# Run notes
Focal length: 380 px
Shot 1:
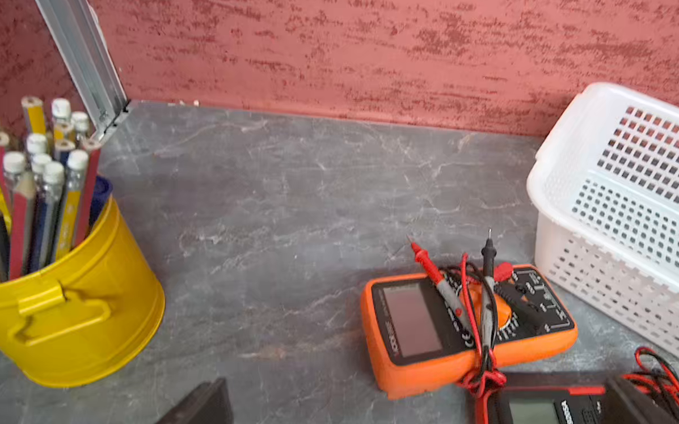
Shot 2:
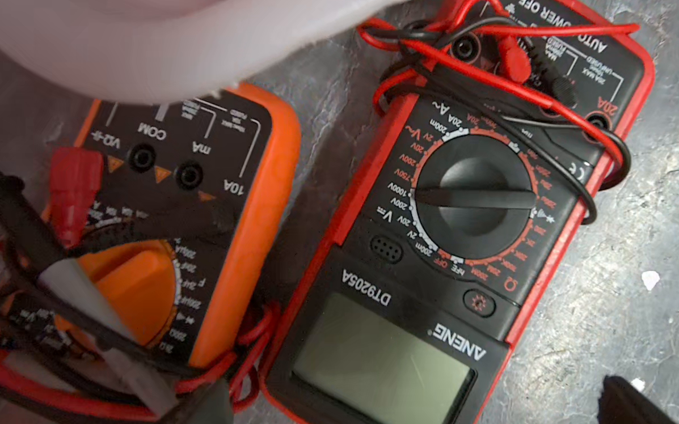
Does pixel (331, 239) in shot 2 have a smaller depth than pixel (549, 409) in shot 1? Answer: Yes.
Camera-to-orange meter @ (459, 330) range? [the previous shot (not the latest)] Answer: About 0.278 meters.
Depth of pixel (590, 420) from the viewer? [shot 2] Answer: About 0.172 meters.
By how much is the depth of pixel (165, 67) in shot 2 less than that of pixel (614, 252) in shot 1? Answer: 0.171 meters.
